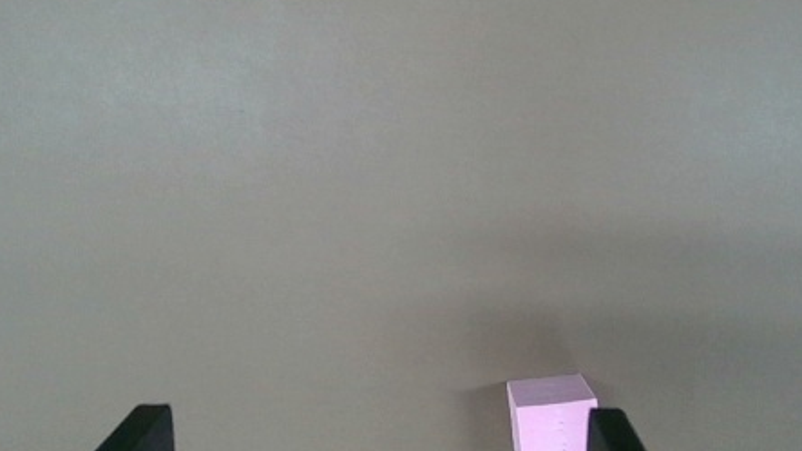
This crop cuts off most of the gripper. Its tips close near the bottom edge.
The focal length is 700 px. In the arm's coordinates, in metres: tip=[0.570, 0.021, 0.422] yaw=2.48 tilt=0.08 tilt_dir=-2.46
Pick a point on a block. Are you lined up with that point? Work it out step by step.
Block: at (549, 406)
Where the gripper would land: (404, 253)
Error right in the image ≈ 0.110 m
Error up in the image ≈ -0.115 m
Image right, in the arm's axes = (cos(yaw), sin(yaw)) = (cos(2.48), sin(2.48)) = (-0.789, 0.614)
Image up, in the arm's axes = (-sin(yaw), cos(yaw)) = (-0.614, -0.789)
Move = error right × image right + error up × image up = 0.110 × (-0.789, 0.614) + (-0.115) × (-0.614, -0.789) = (-0.016, 0.158) m
Goal = tip + move = (0.570, 0.021) + (-0.016, 0.158) = (0.554, 0.179) m
Length of the move = √((-0.016)² + 0.158²) = 0.159 m
Lined up (within 0.02 m)? 0.159 ≥ 0.02, so no
